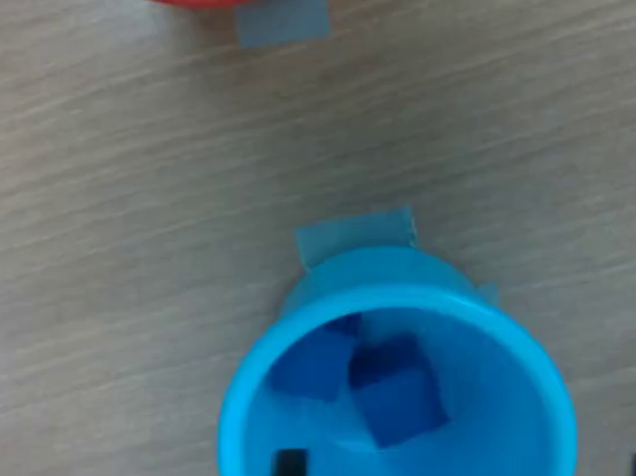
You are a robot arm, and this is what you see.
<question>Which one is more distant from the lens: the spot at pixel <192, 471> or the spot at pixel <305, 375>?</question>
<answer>spot at pixel <192, 471></answer>
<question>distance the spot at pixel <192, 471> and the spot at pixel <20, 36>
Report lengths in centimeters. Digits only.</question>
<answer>17.7</answer>
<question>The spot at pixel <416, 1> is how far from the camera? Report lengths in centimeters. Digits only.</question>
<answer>23.6</answer>
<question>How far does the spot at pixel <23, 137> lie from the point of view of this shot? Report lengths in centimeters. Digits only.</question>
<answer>25.3</answer>
